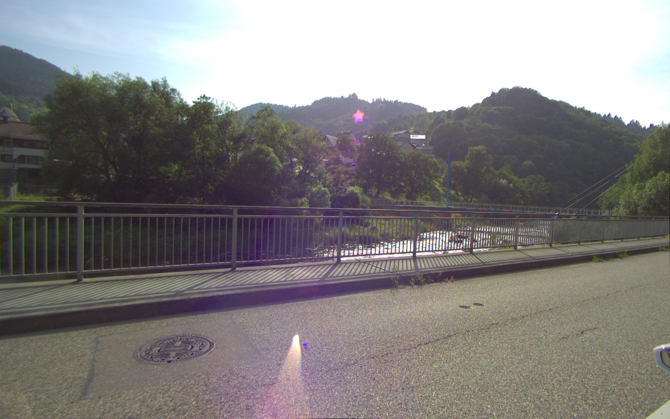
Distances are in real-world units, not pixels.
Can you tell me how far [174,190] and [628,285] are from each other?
43.3 m

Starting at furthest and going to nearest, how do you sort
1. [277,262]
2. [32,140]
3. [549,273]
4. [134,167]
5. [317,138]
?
1. [32,140]
2. [317,138]
3. [134,167]
4. [549,273]
5. [277,262]

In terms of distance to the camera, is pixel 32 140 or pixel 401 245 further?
pixel 32 140

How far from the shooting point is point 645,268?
9.45 m

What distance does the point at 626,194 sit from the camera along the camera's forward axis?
3989 centimetres

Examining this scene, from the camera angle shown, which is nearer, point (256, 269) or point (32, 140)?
point (256, 269)

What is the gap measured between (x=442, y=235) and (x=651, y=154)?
198ft

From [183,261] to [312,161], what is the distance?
51.6 metres

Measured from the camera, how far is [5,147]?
186 ft

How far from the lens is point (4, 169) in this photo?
56.1 meters

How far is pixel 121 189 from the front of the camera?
37032mm

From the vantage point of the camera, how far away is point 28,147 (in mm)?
57210

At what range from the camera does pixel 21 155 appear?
57914 mm

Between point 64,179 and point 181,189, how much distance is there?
1121cm

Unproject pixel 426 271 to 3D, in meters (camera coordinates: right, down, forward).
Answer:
(1.92, 1.23, 7.39)

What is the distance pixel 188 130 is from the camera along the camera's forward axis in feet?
121

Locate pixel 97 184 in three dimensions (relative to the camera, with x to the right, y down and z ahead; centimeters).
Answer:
(-2785, -303, 3980)

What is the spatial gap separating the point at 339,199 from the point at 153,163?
29.9 meters

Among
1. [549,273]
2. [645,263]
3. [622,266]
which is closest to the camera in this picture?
[549,273]

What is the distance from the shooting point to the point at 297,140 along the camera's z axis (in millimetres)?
51039

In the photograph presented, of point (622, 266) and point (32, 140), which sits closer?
point (622, 266)

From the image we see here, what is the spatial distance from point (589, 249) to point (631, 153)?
57710 millimetres

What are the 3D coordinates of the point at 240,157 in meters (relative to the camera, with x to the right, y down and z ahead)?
(-11.18, -6.01, 39.72)
